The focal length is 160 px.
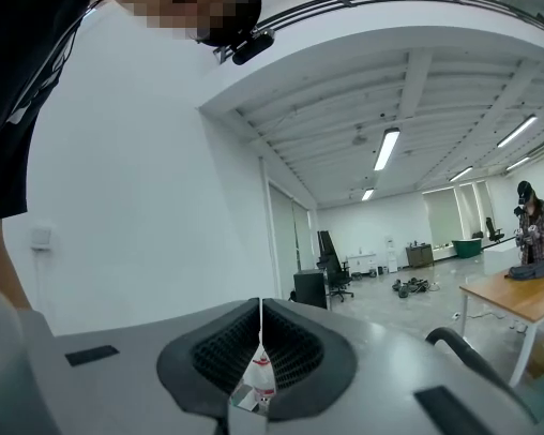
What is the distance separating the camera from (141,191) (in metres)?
0.68

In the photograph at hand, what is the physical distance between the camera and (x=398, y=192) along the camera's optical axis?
15.272 feet

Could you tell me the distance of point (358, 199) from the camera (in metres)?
4.99

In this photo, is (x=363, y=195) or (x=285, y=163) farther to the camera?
(x=363, y=195)

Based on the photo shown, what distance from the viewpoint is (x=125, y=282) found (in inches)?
20.89

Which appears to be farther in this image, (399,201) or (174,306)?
(399,201)

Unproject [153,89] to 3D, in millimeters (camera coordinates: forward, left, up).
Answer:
(759, 781, 870)

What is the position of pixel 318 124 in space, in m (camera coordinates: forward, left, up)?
(1.896, -0.610, 1.192)

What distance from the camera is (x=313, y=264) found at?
15.876 ft

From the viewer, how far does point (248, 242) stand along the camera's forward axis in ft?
5.04

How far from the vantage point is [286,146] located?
2.31m

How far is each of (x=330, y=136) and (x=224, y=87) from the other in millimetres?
1648

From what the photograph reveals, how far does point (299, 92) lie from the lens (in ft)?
4.54

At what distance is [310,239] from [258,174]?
11.434 ft

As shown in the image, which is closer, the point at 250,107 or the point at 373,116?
the point at 250,107

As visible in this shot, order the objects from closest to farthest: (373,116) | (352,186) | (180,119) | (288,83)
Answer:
(180,119) < (288,83) < (373,116) < (352,186)

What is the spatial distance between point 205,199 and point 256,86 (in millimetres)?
964

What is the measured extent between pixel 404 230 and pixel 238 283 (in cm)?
570.1

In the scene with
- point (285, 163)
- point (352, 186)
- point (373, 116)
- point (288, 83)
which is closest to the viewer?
point (288, 83)

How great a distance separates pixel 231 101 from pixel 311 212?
14.817 ft

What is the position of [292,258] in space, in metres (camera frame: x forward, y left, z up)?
(3.355, -0.446, -0.872)

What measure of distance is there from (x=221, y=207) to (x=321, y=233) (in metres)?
4.47

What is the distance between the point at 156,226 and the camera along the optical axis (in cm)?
73.5
